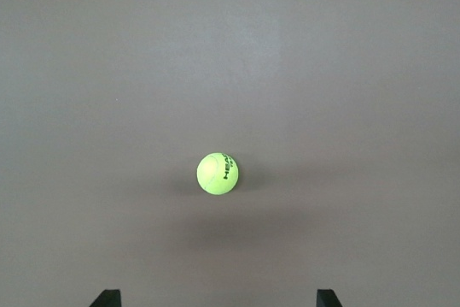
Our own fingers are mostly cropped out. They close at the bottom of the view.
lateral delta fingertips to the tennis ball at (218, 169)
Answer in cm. left: 2.5 cm
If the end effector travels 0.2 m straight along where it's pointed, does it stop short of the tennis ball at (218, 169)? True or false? true
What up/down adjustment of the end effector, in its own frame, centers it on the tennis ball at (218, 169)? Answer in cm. up: 3.2 cm
